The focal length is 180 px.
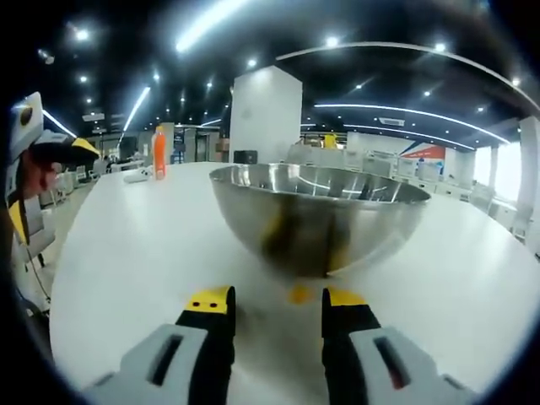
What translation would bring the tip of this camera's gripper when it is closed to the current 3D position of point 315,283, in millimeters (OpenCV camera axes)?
(23, 18, 22)

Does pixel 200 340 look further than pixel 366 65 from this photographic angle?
No

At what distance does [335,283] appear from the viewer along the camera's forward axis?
148 millimetres

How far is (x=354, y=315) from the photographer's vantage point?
6.6cm

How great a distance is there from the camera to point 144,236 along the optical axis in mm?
199

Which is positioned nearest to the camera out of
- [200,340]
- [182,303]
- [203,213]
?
[200,340]

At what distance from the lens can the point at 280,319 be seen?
0.109 meters

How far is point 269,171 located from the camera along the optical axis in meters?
0.216

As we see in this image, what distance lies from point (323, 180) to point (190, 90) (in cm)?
510.0

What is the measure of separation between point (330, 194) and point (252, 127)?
3.164 metres

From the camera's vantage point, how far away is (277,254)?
0.326 ft

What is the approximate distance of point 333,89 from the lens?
3719 millimetres

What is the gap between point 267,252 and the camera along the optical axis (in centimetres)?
10.3

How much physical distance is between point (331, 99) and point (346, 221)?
5.401 metres

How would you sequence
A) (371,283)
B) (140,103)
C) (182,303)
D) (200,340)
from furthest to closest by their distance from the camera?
(140,103), (371,283), (182,303), (200,340)

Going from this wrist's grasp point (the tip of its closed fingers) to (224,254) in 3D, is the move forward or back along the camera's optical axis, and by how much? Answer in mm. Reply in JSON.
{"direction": "forward", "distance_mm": 60}

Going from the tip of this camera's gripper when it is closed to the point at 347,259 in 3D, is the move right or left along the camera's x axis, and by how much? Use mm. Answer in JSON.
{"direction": "right", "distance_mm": 25}

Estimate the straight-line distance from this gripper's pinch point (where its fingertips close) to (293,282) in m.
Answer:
0.029

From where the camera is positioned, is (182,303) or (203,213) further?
(203,213)

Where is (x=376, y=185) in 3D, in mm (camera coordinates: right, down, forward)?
(111, -21, 178)

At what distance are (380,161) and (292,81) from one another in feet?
8.301

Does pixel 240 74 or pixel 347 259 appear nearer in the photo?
pixel 347 259

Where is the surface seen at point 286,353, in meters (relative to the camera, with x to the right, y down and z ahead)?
(0.005, 0.092, 0.081)

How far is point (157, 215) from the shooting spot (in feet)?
0.907

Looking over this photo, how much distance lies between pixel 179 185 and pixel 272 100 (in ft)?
9.414

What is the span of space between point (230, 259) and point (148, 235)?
0.446 ft

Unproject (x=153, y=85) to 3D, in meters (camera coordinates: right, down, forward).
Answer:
(-3.092, -2.924, 2.853)
